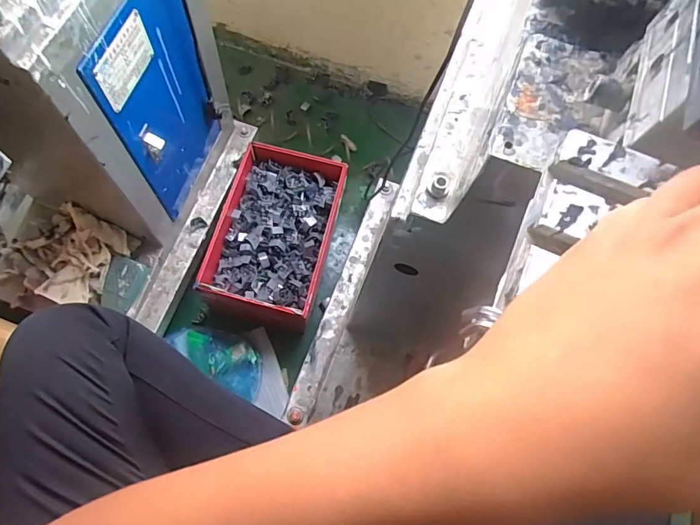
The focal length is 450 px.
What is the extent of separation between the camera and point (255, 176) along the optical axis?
3.388 ft

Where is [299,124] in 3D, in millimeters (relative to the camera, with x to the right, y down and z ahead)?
(-138, -364, 1191)

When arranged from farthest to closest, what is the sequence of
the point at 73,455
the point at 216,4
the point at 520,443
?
the point at 216,4, the point at 73,455, the point at 520,443

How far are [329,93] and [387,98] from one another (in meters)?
0.16

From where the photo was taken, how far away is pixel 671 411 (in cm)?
12.6

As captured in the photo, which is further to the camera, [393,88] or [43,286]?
[393,88]

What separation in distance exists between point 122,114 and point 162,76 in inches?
4.62

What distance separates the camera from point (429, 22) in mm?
1051

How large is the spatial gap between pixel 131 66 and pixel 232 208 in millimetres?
403

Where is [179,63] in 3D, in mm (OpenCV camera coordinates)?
(-294, -342, 755)

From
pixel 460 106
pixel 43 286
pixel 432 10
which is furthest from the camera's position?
pixel 432 10

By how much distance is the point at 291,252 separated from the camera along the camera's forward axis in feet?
3.29

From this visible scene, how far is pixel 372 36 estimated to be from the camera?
1135mm

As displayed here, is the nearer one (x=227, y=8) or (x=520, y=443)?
(x=520, y=443)

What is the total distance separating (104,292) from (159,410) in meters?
0.55

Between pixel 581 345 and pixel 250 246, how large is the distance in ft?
2.96

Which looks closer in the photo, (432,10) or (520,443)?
(520,443)

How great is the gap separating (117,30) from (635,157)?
0.63 m

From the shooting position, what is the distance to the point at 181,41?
729mm

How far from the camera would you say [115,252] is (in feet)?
2.91

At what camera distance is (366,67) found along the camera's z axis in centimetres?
122.9

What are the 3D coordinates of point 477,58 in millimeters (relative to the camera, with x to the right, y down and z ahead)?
(129, -210, 480)

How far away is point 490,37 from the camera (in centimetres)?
49.1
